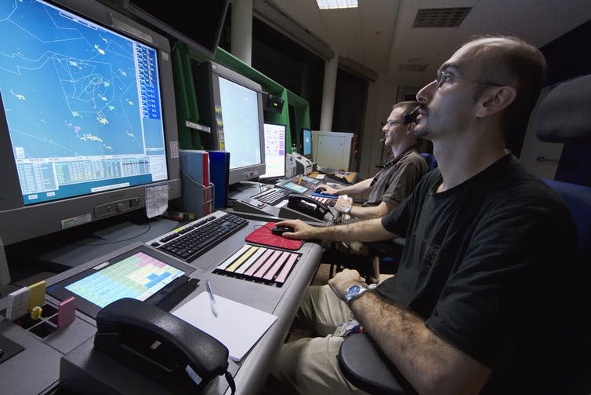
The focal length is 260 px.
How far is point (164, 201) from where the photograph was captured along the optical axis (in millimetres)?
986

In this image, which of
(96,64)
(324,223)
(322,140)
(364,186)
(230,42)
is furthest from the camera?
(322,140)

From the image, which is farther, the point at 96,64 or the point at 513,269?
the point at 96,64

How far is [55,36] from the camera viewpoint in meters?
0.62

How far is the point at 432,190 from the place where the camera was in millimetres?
965

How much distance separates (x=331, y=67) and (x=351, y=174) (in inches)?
117

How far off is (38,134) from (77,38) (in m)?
0.28

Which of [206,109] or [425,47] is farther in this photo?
[425,47]

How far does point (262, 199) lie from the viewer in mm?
1409

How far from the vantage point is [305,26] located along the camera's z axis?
4.30 meters

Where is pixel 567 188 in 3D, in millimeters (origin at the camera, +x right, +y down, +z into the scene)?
(686, -24, 652)

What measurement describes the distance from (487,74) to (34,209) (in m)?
1.27

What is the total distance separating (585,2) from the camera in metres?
2.94

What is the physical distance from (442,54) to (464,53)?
522 cm

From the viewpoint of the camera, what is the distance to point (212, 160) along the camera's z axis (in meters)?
1.19

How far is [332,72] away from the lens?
17.7 feet

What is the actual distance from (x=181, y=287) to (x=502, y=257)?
27.4 inches

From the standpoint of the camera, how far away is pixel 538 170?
4.51 metres

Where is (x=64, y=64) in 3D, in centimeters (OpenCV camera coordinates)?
(-58, -33, 65)

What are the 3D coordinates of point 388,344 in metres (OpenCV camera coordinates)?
(0.21, 0.34, 0.60)

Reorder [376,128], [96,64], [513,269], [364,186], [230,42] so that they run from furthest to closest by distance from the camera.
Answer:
[376,128]
[230,42]
[364,186]
[96,64]
[513,269]

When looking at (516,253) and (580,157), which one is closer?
(516,253)

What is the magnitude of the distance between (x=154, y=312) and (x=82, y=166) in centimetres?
54
